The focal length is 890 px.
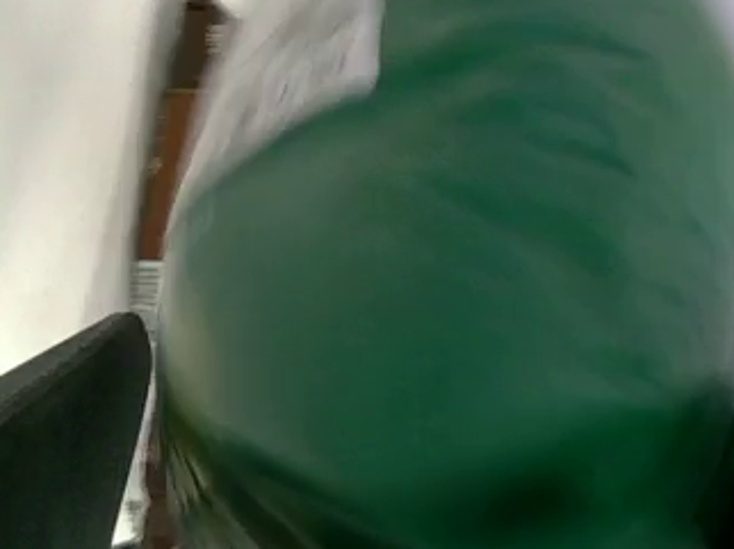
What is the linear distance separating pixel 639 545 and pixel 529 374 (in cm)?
2.0

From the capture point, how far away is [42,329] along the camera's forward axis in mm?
372

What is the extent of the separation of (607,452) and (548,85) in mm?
38

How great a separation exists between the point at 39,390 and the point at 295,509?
41 mm

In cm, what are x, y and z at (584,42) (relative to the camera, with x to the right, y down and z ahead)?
(2.4, -2.6, 9.6)

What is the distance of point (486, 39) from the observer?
9.6 centimetres

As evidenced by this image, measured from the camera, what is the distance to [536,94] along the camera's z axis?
9.3 centimetres

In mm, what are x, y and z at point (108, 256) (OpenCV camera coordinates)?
(-115, -8, 404)

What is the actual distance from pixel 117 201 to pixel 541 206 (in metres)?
0.337

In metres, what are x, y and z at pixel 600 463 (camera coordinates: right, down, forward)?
(0.022, 0.018, 0.084)

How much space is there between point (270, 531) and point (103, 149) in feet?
1.046

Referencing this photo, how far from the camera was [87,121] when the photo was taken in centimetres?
36.8

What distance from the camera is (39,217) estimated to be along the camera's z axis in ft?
1.163

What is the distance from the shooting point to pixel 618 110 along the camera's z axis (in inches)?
3.69

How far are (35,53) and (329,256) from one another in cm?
27.9

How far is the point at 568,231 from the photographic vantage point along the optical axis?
0.089 m

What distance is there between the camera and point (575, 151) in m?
0.091

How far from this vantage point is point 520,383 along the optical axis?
0.278 feet
